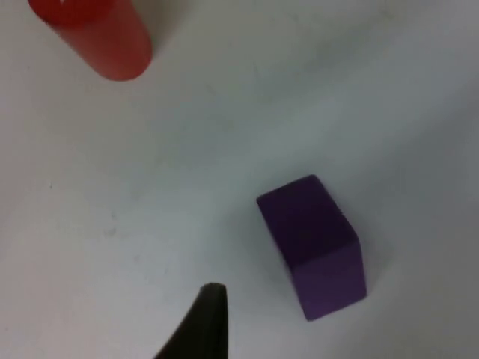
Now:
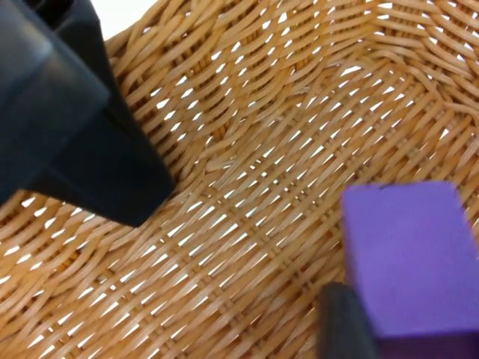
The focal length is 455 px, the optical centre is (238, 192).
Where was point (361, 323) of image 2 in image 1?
on the gripper
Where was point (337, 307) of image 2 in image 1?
on the gripper
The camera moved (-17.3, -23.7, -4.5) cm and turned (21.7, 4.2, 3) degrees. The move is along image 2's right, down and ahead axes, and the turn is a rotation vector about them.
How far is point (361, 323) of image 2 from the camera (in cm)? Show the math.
Same point in image 1: it moves with the camera, so can't triangulate
Estimated depth ≈ 9.3 cm
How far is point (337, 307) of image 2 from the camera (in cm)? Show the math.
Same point in image 1: it moves with the camera, so can't triangulate
Estimated depth ≈ 9.9 cm
